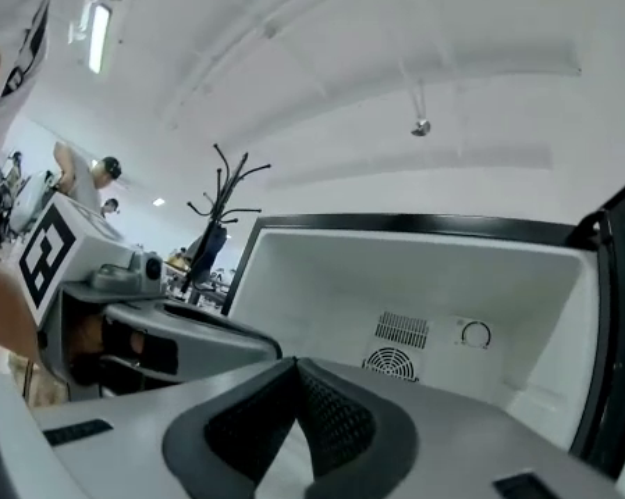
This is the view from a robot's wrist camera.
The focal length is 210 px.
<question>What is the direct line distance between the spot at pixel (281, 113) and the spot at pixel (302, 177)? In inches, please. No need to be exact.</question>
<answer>70 inches</answer>
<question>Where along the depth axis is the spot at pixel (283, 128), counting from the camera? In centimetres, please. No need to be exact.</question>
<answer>348 centimetres</answer>
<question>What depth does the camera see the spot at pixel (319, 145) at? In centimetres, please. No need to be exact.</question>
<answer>375 centimetres</answer>
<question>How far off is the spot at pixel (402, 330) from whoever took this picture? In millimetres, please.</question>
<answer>353 millimetres</answer>
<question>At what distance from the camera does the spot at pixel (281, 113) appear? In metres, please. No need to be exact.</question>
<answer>3.15 metres</answer>
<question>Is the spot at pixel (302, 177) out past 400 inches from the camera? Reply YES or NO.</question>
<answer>NO</answer>
